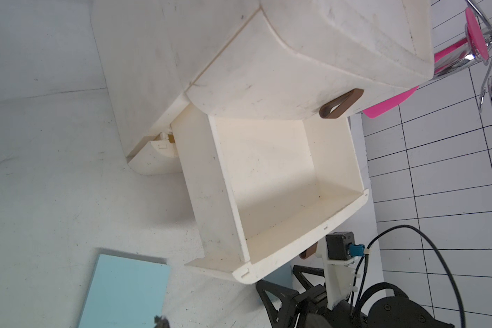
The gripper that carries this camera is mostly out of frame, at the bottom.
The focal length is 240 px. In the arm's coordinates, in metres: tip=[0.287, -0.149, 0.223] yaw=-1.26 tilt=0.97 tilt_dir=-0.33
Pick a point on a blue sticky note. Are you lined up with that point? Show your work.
Blue sticky note: pixel (128, 285)
Where the gripper would land if lowered vertically: (106, 284)
Offset right in the picture ≈ 0.022 m
Offset up in the picture ≈ -0.002 m
Picture right, in the arm's axes = (cos(yaw), sin(yaw)) = (cos(-1.26), sin(-1.26)) = (0.306, -0.952)
Picture up, in the arm's axes = (-sin(yaw), cos(yaw)) = (0.952, 0.306)
Move = offset right * picture right + offset up * picture up = 0.022 * (0.306, -0.952) + (-0.002) * (0.952, 0.306) = (0.005, -0.022) m
Target = tip + move = (0.287, -0.149) + (0.005, -0.022) = (0.292, -0.171) m
Distance to move = sqrt(0.005^2 + (-0.022)^2) = 0.023 m
Lined up (within 0.02 m)? 0.023 >= 0.02, so no
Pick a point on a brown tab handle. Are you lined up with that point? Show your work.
Brown tab handle: pixel (344, 100)
Where the gripper would land if lowered vertically: (106, 284)
Offset right in the picture ≈ 0.128 m
Offset up in the picture ≈ 0.153 m
Picture right, in the arm's axes = (cos(yaw), sin(yaw)) = (cos(-1.26), sin(-1.26)) = (0.306, -0.952)
Picture up, in the arm's axes = (-sin(yaw), cos(yaw)) = (0.952, 0.306)
Move = offset right * picture right + offset up * picture up = 0.128 * (0.306, -0.952) + 0.153 * (0.952, 0.306) = (0.185, -0.075) m
Target = tip + move = (0.287, -0.149) + (0.185, -0.075) = (0.472, -0.224) m
Distance to move = sqrt(0.185^2 + (-0.075)^2) = 0.200 m
Lined up (within 0.02 m)? 0.200 >= 0.02, so no
